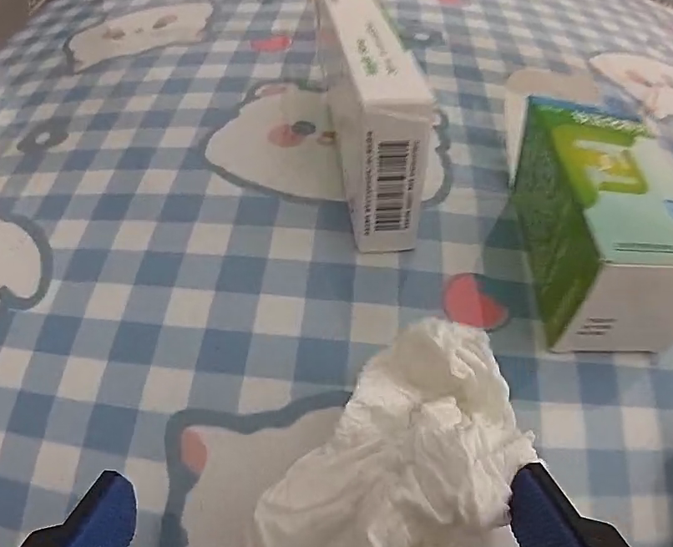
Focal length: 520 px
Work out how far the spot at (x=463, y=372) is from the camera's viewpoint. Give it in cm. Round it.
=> 12 centimetres
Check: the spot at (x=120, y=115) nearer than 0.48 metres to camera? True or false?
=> true
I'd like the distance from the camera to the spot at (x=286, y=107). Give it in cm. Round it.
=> 23 centimetres
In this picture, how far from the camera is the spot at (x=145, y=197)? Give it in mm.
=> 193 millimetres
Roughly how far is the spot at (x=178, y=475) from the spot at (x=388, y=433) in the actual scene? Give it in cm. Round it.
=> 6 centimetres
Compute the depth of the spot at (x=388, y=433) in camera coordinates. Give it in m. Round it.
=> 0.12 metres
